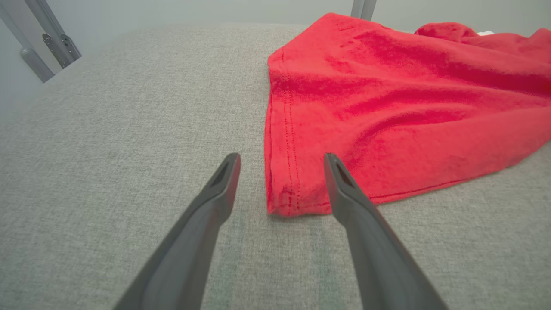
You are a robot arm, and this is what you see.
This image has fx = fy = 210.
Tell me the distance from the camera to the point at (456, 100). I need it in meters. 0.193 metres.
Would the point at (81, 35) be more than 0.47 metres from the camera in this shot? Yes.
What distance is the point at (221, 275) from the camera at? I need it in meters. 0.116 metres.
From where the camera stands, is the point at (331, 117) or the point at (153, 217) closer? The point at (153, 217).
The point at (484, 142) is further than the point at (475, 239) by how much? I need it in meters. 0.032 metres.
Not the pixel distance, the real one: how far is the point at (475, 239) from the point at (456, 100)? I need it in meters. 0.132 metres.
